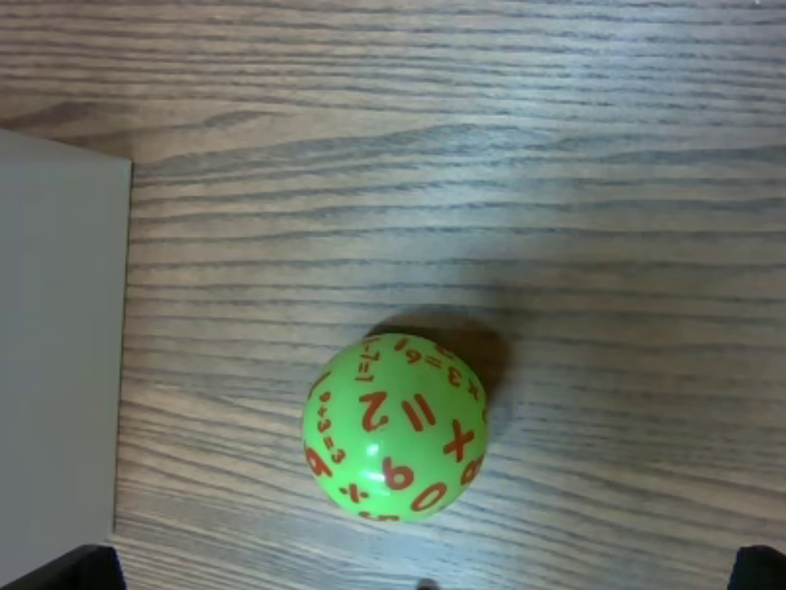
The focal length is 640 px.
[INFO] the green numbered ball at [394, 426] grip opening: 62 mm.
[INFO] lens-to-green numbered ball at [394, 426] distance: 195 mm.
